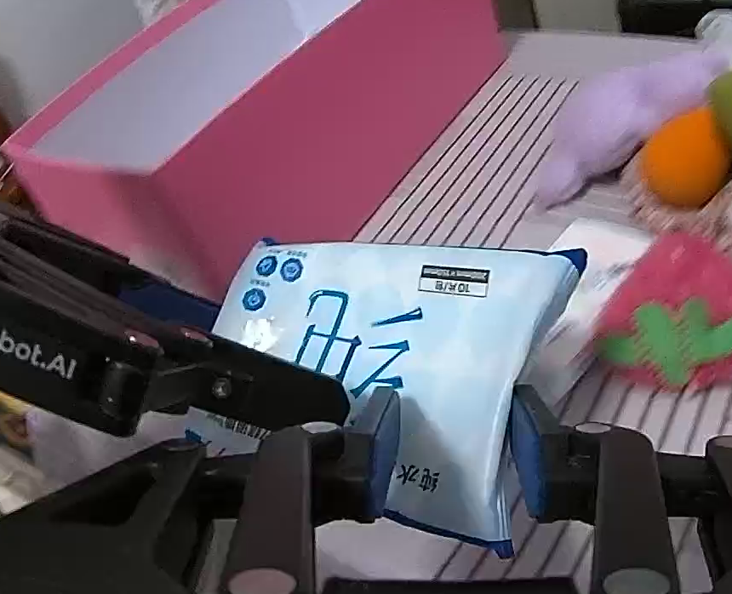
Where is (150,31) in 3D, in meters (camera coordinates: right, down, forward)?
(-0.166, -0.193, 0.426)

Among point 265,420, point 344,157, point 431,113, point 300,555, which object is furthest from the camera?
point 431,113

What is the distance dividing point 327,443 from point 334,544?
14.0cm

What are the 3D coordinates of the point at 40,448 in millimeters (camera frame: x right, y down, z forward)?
(-191, 89, 328)

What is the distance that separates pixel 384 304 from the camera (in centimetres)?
16.7

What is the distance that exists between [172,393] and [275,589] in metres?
0.077

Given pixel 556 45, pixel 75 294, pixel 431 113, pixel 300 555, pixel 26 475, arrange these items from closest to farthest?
pixel 300 555 → pixel 75 294 → pixel 431 113 → pixel 556 45 → pixel 26 475

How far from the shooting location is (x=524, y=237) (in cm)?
31.0

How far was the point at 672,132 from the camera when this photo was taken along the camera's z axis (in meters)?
0.256

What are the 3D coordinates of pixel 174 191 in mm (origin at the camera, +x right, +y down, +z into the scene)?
(-80, -43, 253)

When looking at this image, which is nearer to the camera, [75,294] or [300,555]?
[300,555]

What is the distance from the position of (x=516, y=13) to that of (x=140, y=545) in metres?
1.421

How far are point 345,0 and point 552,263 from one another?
415 millimetres

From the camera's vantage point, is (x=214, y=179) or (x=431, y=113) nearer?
(x=214, y=179)

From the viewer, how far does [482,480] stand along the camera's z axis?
0.444ft

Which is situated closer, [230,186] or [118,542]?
[118,542]

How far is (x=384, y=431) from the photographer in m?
0.123

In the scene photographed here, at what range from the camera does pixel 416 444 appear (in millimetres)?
146

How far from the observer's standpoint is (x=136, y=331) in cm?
12.5

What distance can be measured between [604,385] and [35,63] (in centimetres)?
156.0

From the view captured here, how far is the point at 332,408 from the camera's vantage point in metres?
0.153

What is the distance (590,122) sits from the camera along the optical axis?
0.297 m

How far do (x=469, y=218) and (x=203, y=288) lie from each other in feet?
0.467
